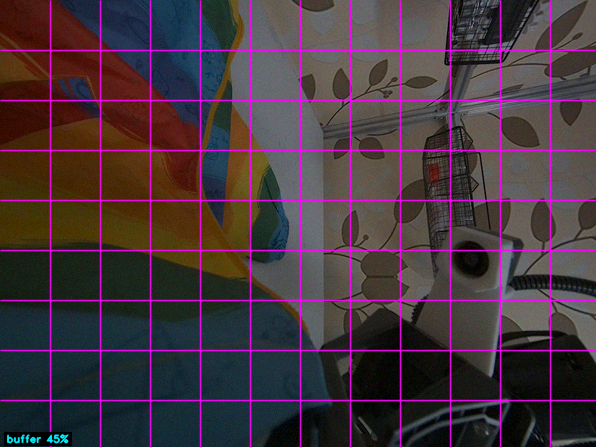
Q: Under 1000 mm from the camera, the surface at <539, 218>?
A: yep
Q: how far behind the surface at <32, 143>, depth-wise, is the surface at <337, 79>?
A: 528 mm
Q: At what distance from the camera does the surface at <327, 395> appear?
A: 69 mm
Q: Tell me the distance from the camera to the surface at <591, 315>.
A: 545 mm
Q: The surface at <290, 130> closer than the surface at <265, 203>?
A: nope
